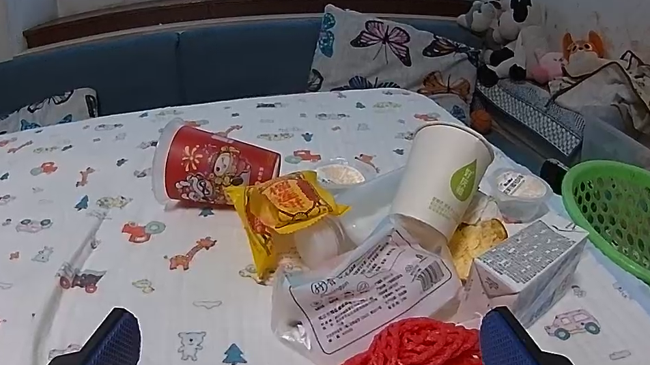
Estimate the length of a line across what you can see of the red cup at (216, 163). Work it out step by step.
Actual size ~ 7.5 cm
Edge pixels: (202, 207), (225, 137)
Size in the image = sqrt((225 - 202)**2 + (207 - 137)**2) = 74 px
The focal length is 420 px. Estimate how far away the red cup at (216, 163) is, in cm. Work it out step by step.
Depth = focal length * actual size / size in the image = 420 * 7.5 / 74 = 42.6 cm
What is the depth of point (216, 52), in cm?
138.1
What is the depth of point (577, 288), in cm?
30.7
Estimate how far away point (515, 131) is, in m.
1.306
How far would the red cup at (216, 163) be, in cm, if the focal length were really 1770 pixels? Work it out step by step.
Depth = focal length * actual size / size in the image = 1770 * 7.5 / 74 = 179.4 cm
